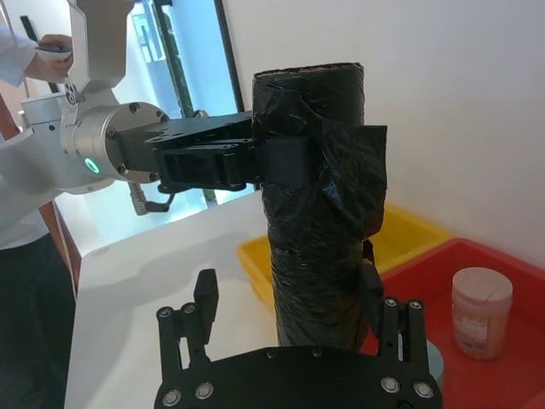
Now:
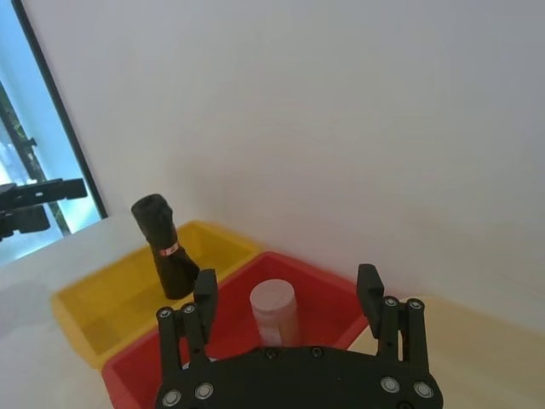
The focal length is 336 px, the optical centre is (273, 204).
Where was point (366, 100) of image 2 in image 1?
out of view
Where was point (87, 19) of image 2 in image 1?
out of view
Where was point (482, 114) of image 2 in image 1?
out of view
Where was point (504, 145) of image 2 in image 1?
out of view
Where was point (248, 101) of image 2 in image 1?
[473, 66]
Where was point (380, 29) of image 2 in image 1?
out of view
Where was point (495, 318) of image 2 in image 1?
out of view
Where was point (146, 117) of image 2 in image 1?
hidden
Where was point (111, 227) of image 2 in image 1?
hidden
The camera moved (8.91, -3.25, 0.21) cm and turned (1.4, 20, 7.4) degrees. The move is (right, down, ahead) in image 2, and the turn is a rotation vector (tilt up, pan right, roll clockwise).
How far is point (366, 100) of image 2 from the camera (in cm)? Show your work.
Match in image 1: out of view, so can't triangulate
Depth ≈ 29.9 cm
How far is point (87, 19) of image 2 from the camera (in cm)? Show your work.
Match in image 1: out of view, so can't triangulate
Depth ≈ 57.3 cm
